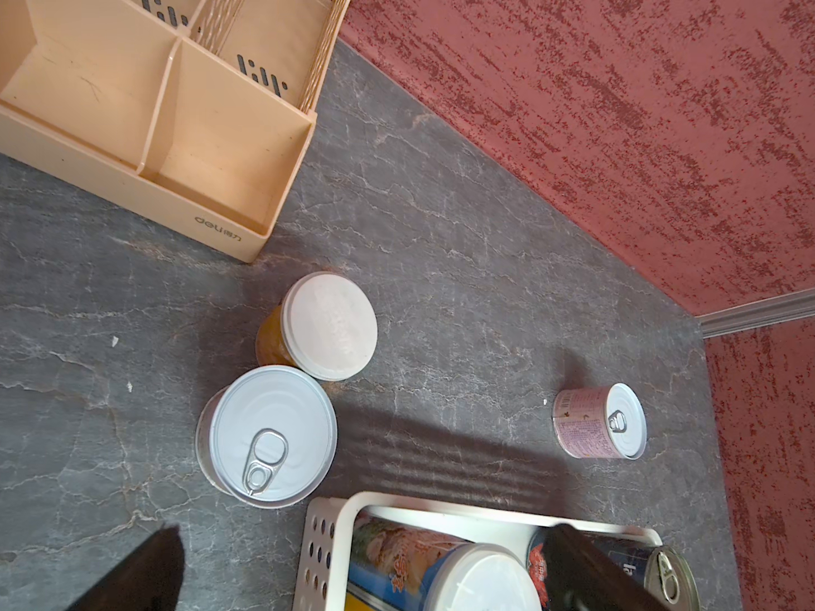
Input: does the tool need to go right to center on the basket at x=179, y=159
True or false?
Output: false
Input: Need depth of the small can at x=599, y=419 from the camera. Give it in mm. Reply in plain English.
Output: Close to 395 mm.
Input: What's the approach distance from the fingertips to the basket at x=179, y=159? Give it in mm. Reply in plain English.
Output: Roughly 244 mm ahead of the tips.
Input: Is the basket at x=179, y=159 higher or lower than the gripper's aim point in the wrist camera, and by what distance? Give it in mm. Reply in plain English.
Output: That's 69 mm up, gripper frame.
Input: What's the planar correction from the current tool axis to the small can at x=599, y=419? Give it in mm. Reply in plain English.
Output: Move the gripper 249 mm right and 167 mm down.
